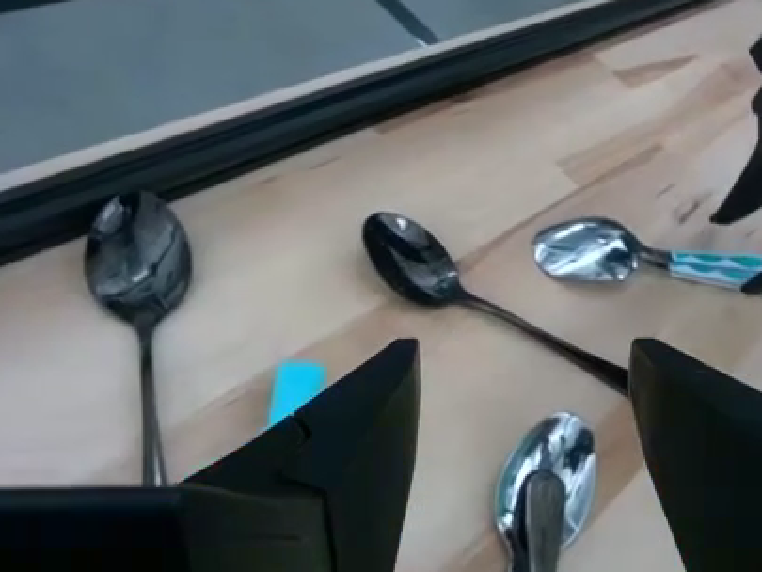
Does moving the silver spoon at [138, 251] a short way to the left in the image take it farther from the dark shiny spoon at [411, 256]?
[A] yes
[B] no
A

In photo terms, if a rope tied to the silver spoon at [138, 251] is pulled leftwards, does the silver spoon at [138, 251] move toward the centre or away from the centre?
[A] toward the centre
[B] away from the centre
B

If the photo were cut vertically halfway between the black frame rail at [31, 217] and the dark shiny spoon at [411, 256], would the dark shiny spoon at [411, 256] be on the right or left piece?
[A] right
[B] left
A

